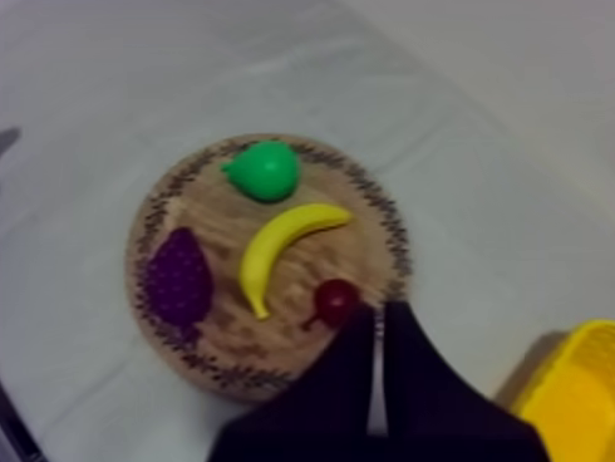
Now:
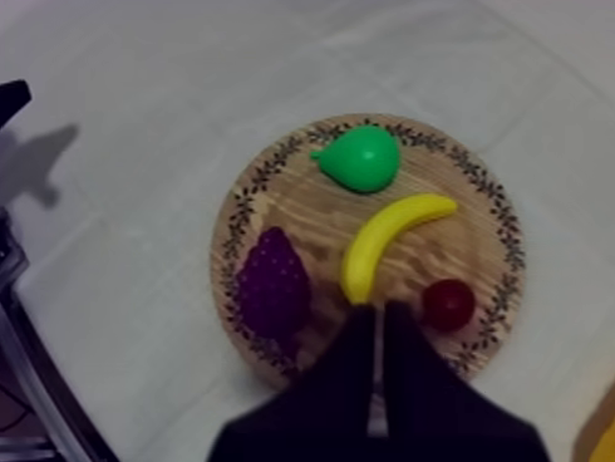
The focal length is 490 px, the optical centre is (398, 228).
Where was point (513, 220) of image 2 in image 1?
[403, 232]
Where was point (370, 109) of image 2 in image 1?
[280, 130]
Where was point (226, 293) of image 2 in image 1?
[137, 283]
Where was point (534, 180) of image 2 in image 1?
[426, 197]
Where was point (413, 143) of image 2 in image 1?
[314, 161]
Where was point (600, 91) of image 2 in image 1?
[499, 120]
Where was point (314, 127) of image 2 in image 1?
[227, 142]
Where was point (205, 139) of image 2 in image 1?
[131, 148]
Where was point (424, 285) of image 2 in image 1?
[316, 285]
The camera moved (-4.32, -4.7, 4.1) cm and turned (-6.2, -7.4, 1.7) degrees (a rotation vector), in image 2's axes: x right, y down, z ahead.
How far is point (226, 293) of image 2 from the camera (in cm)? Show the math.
Match in image 1: (137, 283)
Lens distortion: too large to triangulate
Depth ≈ 43.7 cm
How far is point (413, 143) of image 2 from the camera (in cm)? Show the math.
Match in image 1: (314, 161)
Lens distortion: small
Without the rotation = (314, 161) rotated by (6.2, 7.4, -1.7) degrees = (374, 109)
Disparity in x = 374 − 413 = -39 px
Pixels from centre = 374 − 398 = -24 px
Depth = (focal length × move right − pixels from centre × move ahead) / disparity = (490 × (-4.32) − (-24) × 4.1) / (-39) = (-2116.8 − (-98.4)) / (-39) = -2018.4 / (-39) = 51.8 cm
